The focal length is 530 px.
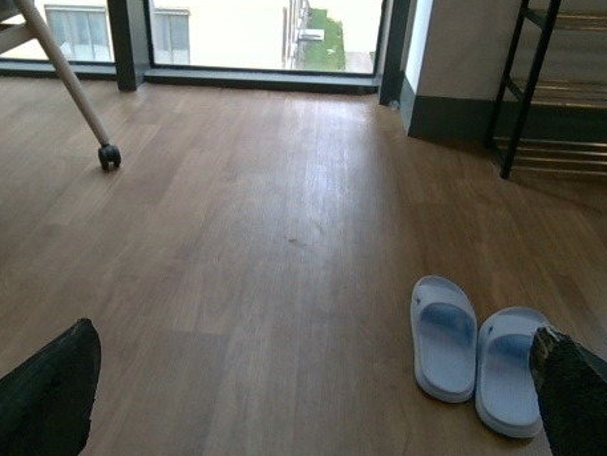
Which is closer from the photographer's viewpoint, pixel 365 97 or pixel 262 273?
pixel 262 273

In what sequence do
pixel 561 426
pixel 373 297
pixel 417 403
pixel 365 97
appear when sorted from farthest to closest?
pixel 365 97 → pixel 373 297 → pixel 417 403 → pixel 561 426

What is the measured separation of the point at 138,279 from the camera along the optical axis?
0.87 m

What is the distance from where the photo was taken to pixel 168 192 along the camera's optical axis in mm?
1122

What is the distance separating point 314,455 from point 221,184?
2.218ft

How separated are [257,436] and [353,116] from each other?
1.09 metres

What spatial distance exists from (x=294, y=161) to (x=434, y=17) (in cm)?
46.2

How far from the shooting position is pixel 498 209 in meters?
1.13

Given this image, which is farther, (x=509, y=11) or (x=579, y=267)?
(x=509, y=11)

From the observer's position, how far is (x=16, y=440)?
0.07m

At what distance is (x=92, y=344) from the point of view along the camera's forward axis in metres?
0.09

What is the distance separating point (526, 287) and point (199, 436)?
1.905ft

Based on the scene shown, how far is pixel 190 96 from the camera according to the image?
1633 mm

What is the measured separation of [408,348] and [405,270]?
0.18 m

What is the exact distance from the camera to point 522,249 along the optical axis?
39.50 inches

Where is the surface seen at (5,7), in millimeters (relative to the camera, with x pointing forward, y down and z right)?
(816, -357, -481)

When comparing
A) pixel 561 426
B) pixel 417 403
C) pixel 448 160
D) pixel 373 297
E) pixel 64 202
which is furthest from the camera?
pixel 448 160

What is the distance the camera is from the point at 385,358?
758 millimetres

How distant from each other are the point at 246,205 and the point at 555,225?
61.5cm

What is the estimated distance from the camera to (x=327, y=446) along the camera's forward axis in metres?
0.64

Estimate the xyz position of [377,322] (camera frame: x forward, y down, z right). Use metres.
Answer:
(0.816, 0.143, 0.111)

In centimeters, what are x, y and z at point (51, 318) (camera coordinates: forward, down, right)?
(77.5, 13.7, -38.2)
